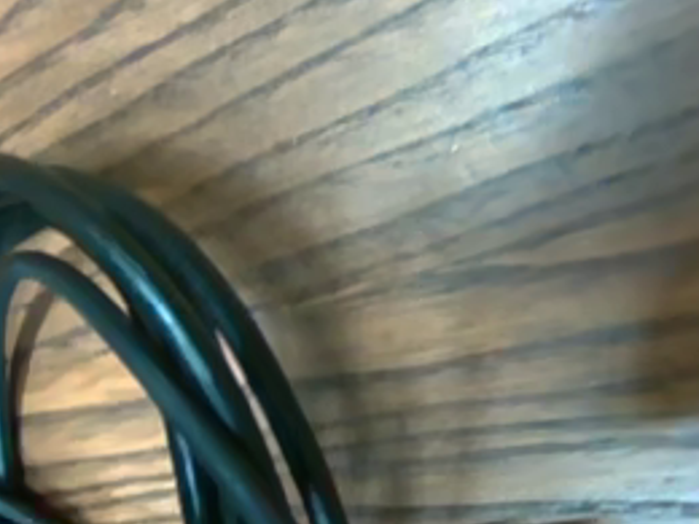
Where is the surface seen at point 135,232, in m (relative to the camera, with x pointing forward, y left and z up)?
(0.119, 0.029, 0.004)

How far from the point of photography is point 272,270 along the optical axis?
5.36 inches

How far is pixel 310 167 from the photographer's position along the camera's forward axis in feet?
0.425

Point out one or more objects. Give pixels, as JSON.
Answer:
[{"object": "coil", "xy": [151, 433]}]

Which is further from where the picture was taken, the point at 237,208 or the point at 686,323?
the point at 237,208

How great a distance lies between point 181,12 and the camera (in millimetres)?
133

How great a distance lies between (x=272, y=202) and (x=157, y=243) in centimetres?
2.2

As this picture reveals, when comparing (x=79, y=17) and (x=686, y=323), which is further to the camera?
(x=79, y=17)

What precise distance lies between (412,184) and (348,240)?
0.013m

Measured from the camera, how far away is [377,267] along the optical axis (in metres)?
0.129

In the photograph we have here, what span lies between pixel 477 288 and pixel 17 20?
8.9cm

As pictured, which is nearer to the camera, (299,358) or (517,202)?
(517,202)

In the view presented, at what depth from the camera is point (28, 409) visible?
0.166m

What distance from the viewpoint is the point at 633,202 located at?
11.2cm

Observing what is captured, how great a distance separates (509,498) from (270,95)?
2.72 inches

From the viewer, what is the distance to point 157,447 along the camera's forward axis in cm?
15.5

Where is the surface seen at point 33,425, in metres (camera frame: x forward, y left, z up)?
(0.167, 0.061, -0.032)

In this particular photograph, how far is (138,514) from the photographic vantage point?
16.0 cm
